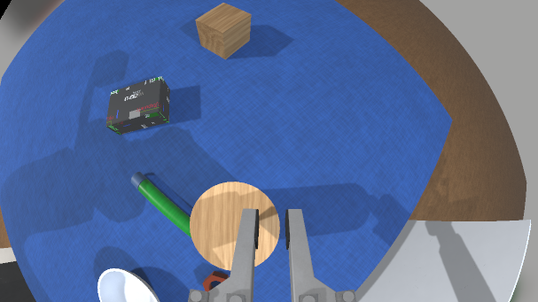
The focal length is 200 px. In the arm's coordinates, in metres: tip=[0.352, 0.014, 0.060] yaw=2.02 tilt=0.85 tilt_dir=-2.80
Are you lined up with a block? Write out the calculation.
Block: at (224, 29)
Going straight down, the gripper lands at: (270, 214)
Offset right in the picture ≈ -0.050 m
Offset up in the picture ≈ 0.186 m
Picture right, in the arm's axes = (cos(yaw), sin(yaw)) = (cos(2.02), sin(2.02)) = (-0.434, 0.901)
Picture up, in the arm's axes = (-sin(yaw), cos(yaw)) = (-0.901, -0.434)
Move = offset right × picture right + offset up × picture up = -0.050 × (-0.434, 0.901) + 0.186 × (-0.901, -0.434) = (-0.146, -0.126) m
Goal = tip + move = (0.352, 0.014) + (-0.146, -0.126) = (0.206, -0.112) m
Length of the move = √((-0.146)² + (-0.126)²) = 0.193 m
Lined up (within 0.02 m)? 0.193 ≥ 0.02, so no
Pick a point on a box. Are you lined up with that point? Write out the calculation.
Box: at (139, 106)
Going straight down, the gripper lands at: (270, 214)
Offset right in the picture ≈ -0.133 m
Offset up in the picture ≈ 0.096 m
Picture right, in the arm's axes = (cos(yaw), sin(yaw)) = (cos(2.02), sin(2.02)) = (-0.434, 0.901)
Picture up, in the arm's axes = (-sin(yaw), cos(yaw)) = (-0.901, -0.434)
Move = offset right × picture right + offset up × picture up = -0.133 × (-0.434, 0.901) + 0.096 × (-0.901, -0.434) = (-0.029, -0.161) m
Goal = tip + move = (0.352, 0.014) + (-0.029, -0.161) = (0.323, -0.147) m
Length of the move = √((-0.029)² + (-0.161)²) = 0.164 m
Lined up (within 0.02 m)? 0.164 ≥ 0.02, so no
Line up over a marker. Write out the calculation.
Marker: at (161, 202)
Going straight down, the gripper lands at: (270, 214)
Offset right in the picture ≈ -0.099 m
Offset up in the picture ≈ 0.002 m
Picture right, in the arm's axes = (cos(yaw), sin(yaw)) = (cos(2.02), sin(2.02)) = (-0.434, 0.901)
Picture up, in the arm's axes = (-sin(yaw), cos(yaw)) = (-0.901, -0.434)
Move = offset right × picture right + offset up × picture up = -0.099 × (-0.434, 0.901) + 0.002 × (-0.901, -0.434) = (0.041, -0.090) m
Goal = tip + move = (0.352, 0.014) + (0.041, -0.090) = (0.393, -0.076) m
Length of the move = √(0.041² + (-0.090)²) = 0.099 m
Lined up to begin with (within 0.02 m)? 0.099 ≥ 0.02, so no
